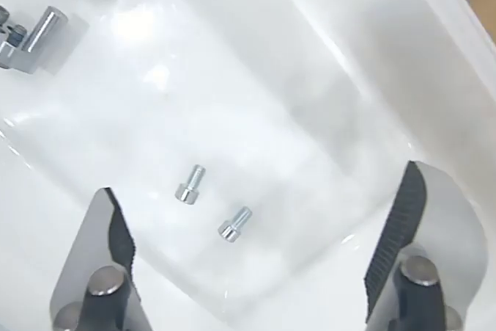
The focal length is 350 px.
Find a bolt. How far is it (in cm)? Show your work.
Location: (231, 227)
Edges: (224, 239), (245, 207)
Size in pixels = √((245 - 224)² + (239 - 207)²) = 38 px
Real size ≈ 2.4 cm
Distance = focal length · real size / size in pixels = 350 · 2.4 / 38 = 22.1 cm
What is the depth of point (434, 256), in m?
0.083
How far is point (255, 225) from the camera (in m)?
0.225
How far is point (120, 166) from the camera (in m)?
0.208
